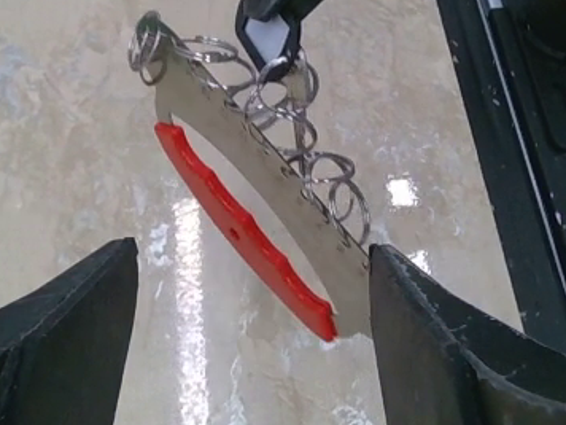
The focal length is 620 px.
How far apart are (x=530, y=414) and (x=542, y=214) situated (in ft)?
1.304

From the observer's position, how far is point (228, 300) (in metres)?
0.403

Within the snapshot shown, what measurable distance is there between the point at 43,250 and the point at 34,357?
0.349 meters

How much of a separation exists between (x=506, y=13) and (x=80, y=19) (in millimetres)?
338

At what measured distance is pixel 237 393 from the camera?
383 millimetres

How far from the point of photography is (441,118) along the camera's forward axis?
0.448 m

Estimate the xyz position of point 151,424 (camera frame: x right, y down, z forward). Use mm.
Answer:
(-77, 124, 378)

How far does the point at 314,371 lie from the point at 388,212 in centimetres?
11.6

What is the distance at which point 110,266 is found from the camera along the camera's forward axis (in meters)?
0.126

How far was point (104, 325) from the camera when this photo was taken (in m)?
0.123

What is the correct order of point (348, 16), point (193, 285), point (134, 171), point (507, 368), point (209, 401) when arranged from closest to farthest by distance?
point (507, 368) < point (209, 401) < point (193, 285) < point (134, 171) < point (348, 16)

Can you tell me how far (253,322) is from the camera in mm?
398

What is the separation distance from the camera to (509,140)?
443mm

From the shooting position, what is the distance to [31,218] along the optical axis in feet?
1.387

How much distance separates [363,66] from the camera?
464mm

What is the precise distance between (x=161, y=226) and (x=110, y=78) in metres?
0.127

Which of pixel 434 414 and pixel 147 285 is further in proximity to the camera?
pixel 147 285

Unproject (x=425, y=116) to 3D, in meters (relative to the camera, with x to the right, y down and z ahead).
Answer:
(0.104, -0.070, 0.449)

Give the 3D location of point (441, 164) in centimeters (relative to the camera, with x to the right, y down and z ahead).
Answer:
(11.1, -3.4, 43.5)

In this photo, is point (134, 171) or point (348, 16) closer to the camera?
point (134, 171)

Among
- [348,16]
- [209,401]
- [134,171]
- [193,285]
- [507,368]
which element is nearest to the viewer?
[507,368]

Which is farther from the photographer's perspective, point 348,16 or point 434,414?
point 348,16

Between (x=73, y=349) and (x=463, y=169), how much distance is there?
37.1 cm
